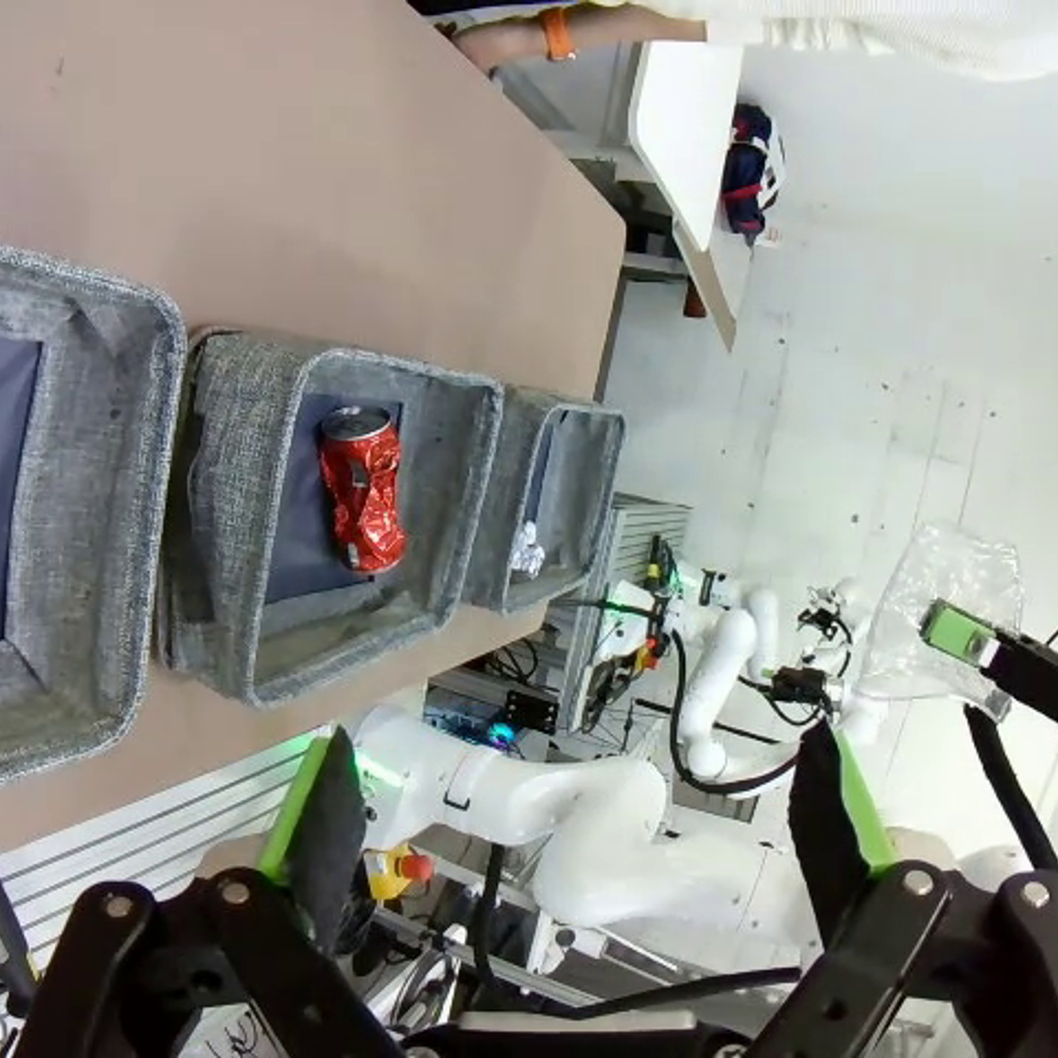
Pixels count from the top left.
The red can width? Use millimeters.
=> 48
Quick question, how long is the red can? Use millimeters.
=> 128
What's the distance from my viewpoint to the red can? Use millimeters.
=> 554
